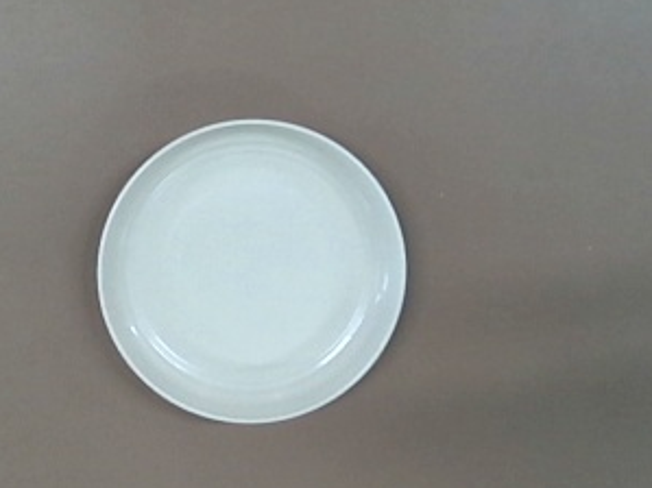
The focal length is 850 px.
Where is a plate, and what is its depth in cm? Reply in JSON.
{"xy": [254, 251], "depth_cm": 55.9}
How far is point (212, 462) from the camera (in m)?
0.587
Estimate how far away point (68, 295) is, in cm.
56.6
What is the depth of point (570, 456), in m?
0.589
